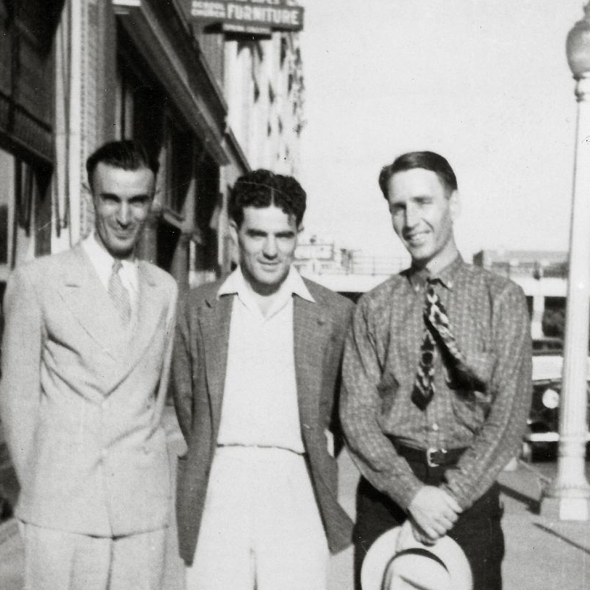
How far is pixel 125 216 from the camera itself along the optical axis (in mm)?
3065

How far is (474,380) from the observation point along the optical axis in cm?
297

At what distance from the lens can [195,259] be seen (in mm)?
17733

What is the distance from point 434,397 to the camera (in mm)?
2984

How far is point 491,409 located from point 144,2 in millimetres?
8150

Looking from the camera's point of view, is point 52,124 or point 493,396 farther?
point 52,124

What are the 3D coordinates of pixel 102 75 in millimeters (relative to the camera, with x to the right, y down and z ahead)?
(-1806, -2057, 9050)

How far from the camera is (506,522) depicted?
790cm

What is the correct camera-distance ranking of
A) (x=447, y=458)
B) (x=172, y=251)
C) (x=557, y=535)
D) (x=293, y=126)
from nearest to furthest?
1. (x=447, y=458)
2. (x=557, y=535)
3. (x=172, y=251)
4. (x=293, y=126)

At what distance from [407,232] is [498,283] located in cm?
33

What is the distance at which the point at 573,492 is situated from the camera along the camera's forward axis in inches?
312

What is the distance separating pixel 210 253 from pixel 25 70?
37.3 feet

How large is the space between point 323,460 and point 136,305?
80 centimetres

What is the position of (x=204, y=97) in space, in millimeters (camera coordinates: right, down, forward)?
(-1498, -3267, 15981)

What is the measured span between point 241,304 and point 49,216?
5.49 m

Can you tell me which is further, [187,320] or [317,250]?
[317,250]

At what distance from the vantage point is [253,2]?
1231 cm

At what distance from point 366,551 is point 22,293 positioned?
4.43 feet

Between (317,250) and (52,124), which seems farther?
(317,250)

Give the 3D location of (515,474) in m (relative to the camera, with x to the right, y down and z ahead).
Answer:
(2.59, 2.10, 11.19)

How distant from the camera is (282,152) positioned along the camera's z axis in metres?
35.5

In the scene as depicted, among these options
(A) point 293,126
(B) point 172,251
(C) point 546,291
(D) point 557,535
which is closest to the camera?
(D) point 557,535

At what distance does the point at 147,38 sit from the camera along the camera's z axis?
1067 cm
